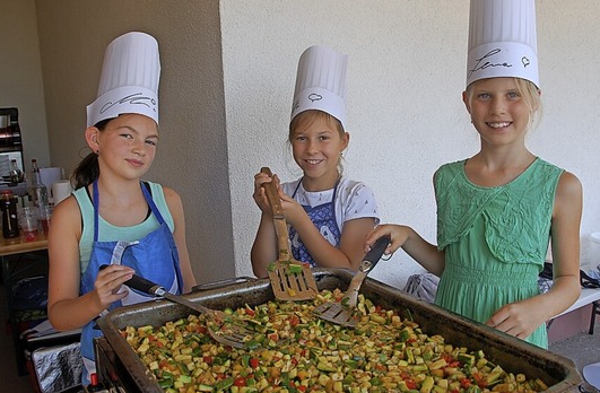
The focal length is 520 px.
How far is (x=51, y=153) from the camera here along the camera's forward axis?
4.88 m

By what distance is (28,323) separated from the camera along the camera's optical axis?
2.63m

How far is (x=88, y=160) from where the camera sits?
51.8 inches

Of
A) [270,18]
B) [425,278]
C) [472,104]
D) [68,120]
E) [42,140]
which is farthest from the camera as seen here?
[42,140]

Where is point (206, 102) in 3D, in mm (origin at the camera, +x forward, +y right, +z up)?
(1754, -312, 314)

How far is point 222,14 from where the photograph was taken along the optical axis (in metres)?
1.59

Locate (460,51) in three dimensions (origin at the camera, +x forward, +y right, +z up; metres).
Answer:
(2.26, 0.70, 0.63)

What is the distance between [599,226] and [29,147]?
468 cm

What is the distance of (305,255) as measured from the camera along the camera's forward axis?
137 centimetres

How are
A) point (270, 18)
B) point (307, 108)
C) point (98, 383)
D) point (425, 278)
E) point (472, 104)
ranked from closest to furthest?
1. point (98, 383)
2. point (472, 104)
3. point (307, 108)
4. point (270, 18)
5. point (425, 278)

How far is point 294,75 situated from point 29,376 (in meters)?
1.98

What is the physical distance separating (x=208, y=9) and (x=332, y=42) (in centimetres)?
45

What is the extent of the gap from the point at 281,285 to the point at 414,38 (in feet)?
4.59

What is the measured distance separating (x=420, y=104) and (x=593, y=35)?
1448 millimetres

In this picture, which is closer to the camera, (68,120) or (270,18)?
(270,18)

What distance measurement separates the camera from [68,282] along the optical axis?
1.11m

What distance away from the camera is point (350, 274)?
3.50ft

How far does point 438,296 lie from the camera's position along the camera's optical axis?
126 centimetres

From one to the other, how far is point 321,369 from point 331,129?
2.36 ft

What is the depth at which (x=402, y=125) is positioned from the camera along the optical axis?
2.12m

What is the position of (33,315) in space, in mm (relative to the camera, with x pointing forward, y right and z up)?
(2683, -1344, -602)

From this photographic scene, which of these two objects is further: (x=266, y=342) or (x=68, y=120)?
(x=68, y=120)

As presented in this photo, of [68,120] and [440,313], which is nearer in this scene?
[440,313]
